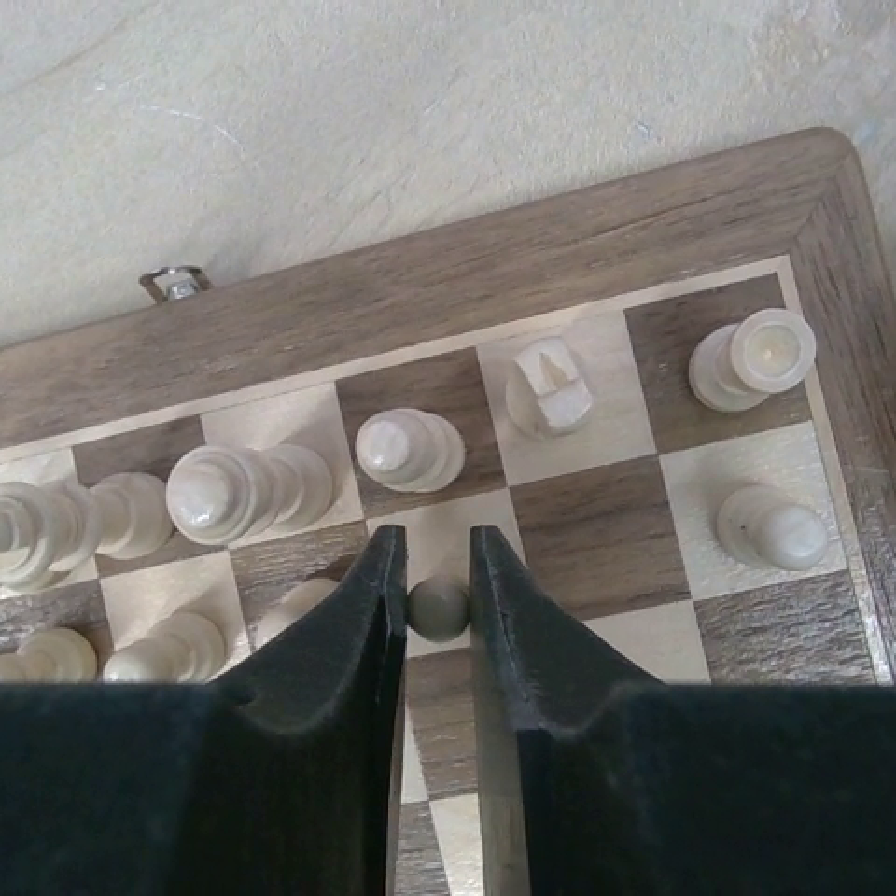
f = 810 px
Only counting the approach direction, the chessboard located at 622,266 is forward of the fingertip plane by 5.1 cm.
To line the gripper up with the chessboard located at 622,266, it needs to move 3.7 cm right.
